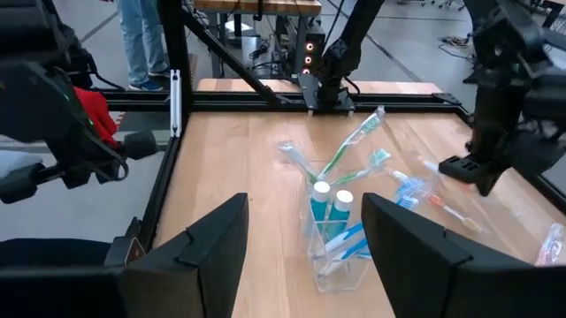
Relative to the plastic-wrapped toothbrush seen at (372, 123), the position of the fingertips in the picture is lower.
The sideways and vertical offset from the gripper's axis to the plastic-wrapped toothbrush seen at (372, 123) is 12.1 cm right and 4.5 cm down.
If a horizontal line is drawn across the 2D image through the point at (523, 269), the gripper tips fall above it.
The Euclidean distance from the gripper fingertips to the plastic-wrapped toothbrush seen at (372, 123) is 33.6 cm.
